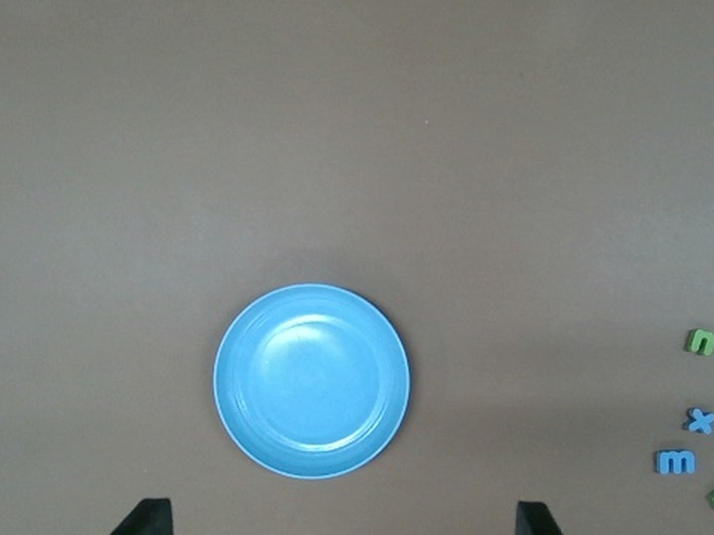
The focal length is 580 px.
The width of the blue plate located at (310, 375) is 199 millimeters.
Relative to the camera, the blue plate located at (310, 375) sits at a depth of 610 millimeters.
